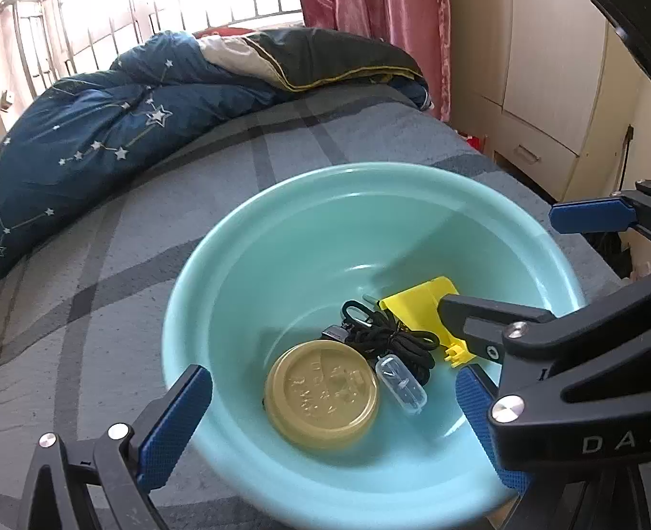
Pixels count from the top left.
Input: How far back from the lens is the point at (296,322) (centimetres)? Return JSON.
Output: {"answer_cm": 25.7}
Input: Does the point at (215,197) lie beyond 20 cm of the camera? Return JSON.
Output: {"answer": true}
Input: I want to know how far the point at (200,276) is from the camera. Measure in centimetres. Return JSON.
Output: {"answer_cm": 19.3}
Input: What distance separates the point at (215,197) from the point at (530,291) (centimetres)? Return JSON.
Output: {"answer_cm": 40.2}
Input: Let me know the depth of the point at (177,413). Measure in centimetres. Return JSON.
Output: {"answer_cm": 7.7}
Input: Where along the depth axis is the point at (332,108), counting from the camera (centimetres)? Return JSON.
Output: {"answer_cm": 56.8}
